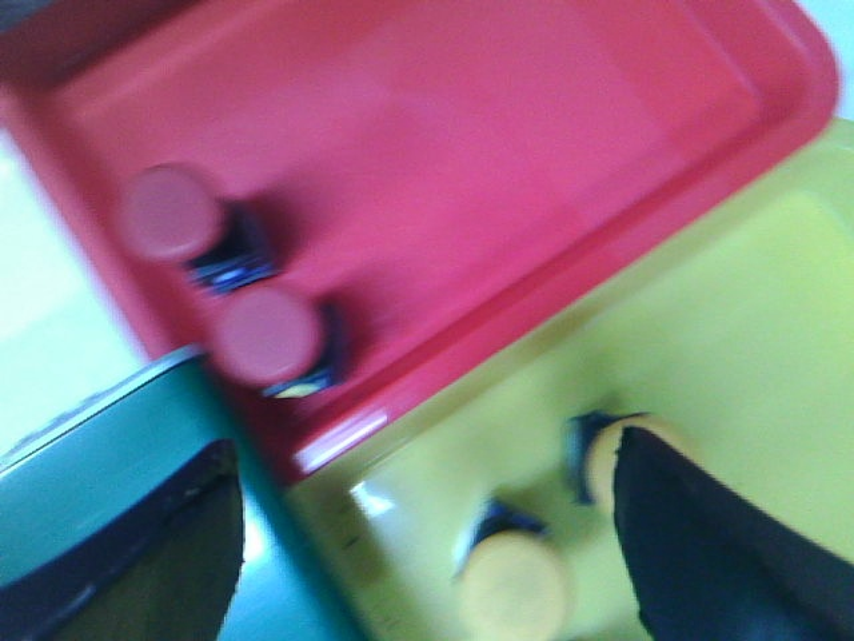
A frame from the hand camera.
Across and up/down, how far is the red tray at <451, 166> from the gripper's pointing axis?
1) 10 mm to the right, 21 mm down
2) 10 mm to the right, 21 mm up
2
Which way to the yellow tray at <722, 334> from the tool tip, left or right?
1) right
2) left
1
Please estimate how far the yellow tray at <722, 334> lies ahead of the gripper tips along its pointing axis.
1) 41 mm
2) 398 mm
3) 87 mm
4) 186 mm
4
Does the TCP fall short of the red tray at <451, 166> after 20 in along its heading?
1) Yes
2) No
2
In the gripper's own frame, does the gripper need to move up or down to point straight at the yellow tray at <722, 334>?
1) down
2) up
1
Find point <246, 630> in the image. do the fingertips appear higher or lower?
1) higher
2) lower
1
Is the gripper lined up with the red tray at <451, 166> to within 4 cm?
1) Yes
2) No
1
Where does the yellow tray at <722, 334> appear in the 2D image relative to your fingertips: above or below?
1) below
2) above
2
